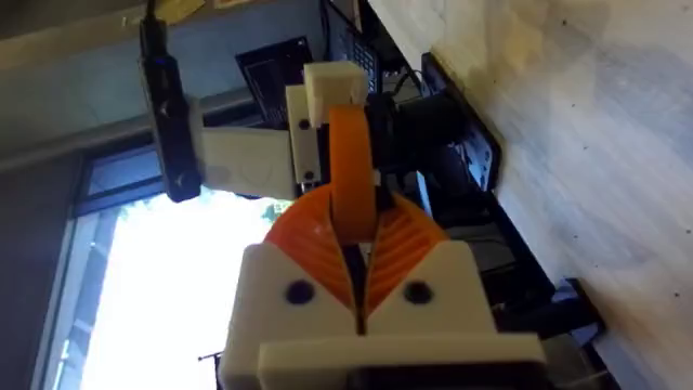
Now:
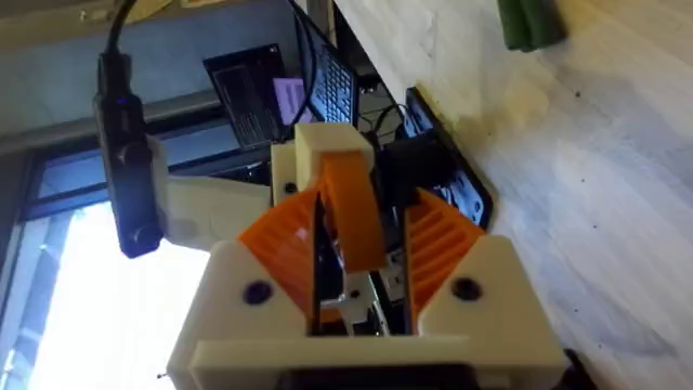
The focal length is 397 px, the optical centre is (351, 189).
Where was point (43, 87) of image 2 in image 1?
[91, 90]
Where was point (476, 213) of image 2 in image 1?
[487, 162]
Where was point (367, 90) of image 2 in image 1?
[391, 73]
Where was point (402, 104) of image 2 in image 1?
[418, 70]
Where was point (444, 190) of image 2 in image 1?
[458, 146]
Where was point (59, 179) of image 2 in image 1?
[107, 177]
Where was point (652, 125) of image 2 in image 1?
[627, 36]
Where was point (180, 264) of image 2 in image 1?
[218, 256]
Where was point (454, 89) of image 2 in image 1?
[462, 45]
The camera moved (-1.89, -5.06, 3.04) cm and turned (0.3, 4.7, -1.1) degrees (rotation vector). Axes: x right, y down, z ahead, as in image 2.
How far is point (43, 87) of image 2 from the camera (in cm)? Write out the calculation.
In image 1: (91, 90)
Lens distortion: small
With the camera's turn undone = (91, 90) rotated by (-0.3, -4.7, 1.1) degrees = (44, 81)
Shift in y = 81 - 87 = -6 px, too small to triangulate
Estimated depth: about 291.7 cm
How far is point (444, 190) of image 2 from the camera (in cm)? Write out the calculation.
In image 1: (458, 146)
Lens distortion: small
With the camera's turn undone = (458, 146) rotated by (-0.3, -4.7, 1.1) degrees = (424, 151)
Shift in y = 151 - 190 = -39 px
Pixels from centre = 151 - 189 = -38 px
Depth = (focal length * move down - pixels from centre * move ahead) / shift = (397 * (-5.06) - (-38) * 3.04) / (-39) = (-2008.82 - (-115.52)) / (-39) = -1893.3 / (-39) = 48.5 cm
